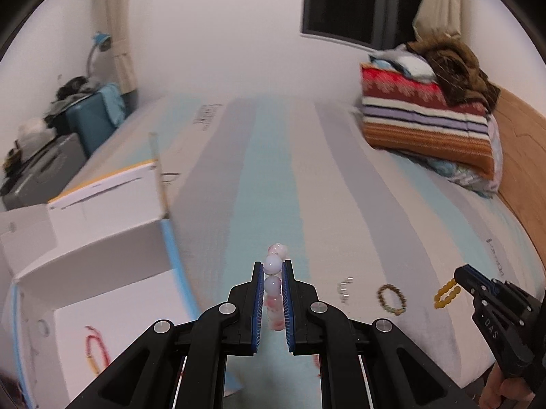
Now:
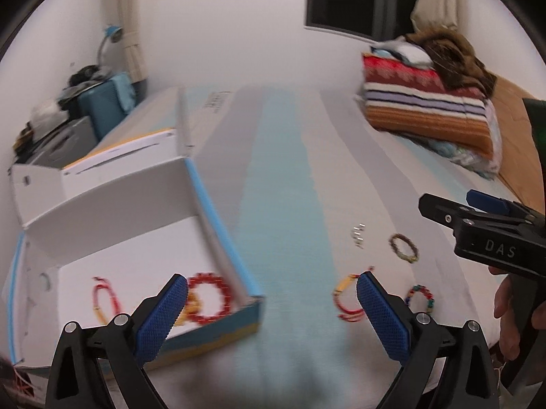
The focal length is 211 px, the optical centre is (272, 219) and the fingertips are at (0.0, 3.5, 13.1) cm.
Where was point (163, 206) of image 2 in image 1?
[145, 261]
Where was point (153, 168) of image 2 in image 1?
[132, 230]
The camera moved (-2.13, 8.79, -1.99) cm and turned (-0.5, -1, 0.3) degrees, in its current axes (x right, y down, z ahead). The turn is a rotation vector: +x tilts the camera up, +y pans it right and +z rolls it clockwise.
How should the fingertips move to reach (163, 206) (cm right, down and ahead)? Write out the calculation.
In image 1: (145, 261)
Lens distortion: too large to triangulate
Depth ~ 31.1 cm
Right of the camera ~ -17.7 cm
Down from the camera ~ -2.0 cm
From the fingertips = (right, down, depth) - fingertips = (-17.7, -2.0, 31.1) - (0.0, 3.5, 13.1) = (-17.7, -5.5, 18.0) cm
Would the fingertips close on that exact spot? no
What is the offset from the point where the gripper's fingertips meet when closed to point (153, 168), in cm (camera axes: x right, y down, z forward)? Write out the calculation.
In image 1: (132, 230)
Lens distortion: too large to triangulate
Depth ~ 26.1 cm
Right of the camera ~ -17.0 cm
Down from the camera ~ -7.3 cm
From the fingertips = (right, down, depth) - fingertips = (-17.0, -7.3, 26.1) - (0.0, 3.5, 13.1) = (-17.0, -10.8, 13.0) cm
Would the fingertips close on that exact spot? no
